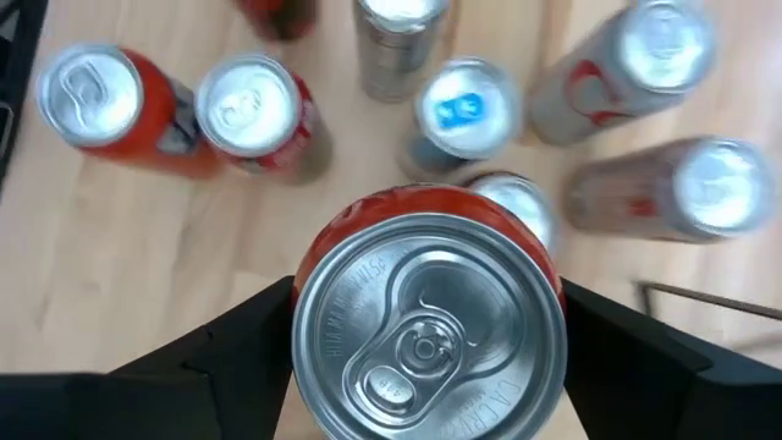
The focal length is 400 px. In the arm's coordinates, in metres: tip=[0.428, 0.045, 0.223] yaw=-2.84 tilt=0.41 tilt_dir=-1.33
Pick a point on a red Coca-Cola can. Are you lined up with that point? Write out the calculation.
Red Coca-Cola can: pixel (257, 110)
Going straight down, the gripper lands at: (425, 289)
Error right in the image: about -0.077 m
Error up in the image: about 0.082 m
Image right, in the arm's axes = (cos(yaw), sin(yaw)) = (cos(-2.84), sin(-2.84)) = (-0.955, -0.297)
Image up, in the arm's axes = (-sin(yaw), cos(yaw)) = (0.297, -0.955)
Move = error right * image right + error up * image up = -0.077 * (-0.955, -0.297) + 0.082 * (0.297, -0.955) = (0.098, -0.055) m
Target = tip + move = (0.428, 0.045) + (0.098, -0.055) = (0.526, -0.010) m
Distance to move = sqrt(0.098^2 + (-0.055)^2) = 0.112 m
Lined up (within 0.02 m)? 0.112 >= 0.02, so no
